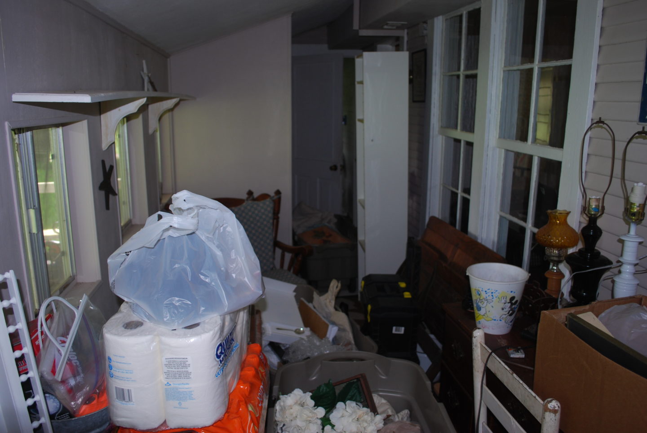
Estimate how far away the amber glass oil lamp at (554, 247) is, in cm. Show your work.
Opposite edges: (554, 209), (557, 297)
True size across the line of sight ≈ 30.4 cm
Size in the image = sqrt((557 - 554)^2 + (297 - 209)^2) = 88 px
Focal length ≈ 480 px
Depth = focal length * true size / size in the image = 480 * 30.4 / 88 = 165.8 cm
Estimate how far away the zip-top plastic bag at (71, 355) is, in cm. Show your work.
Opposite edges: (74, 301), (74, 416)
True size across the line of sight ≈ 29.5 cm
Size in the image = 416 - 301 = 115 px
Depth = focal length * true size / size in the image = 480 * 29.5 / 115 = 123.1 cm
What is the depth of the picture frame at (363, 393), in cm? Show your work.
Opposite edges: (362, 373), (375, 412)
True size across the line of sight ≈ 14.9 cm
Size in the image = sqrt((375 - 362)^2 + (412 - 373)^2) = 41 px
Depth = focal length * true size / size in the image = 480 * 14.9 / 41 = 174.4 cm
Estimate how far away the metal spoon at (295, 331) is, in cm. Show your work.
Opposite edges: (276, 329), (304, 330)
True size across the line of sight ≈ 12.9 cm
Size in the image = sqrt((304 - 276)^2 + (330 - 329)^2) = 28 px
Depth = focal length * true size / size in the image = 480 * 12.9 / 28 = 221.1 cm
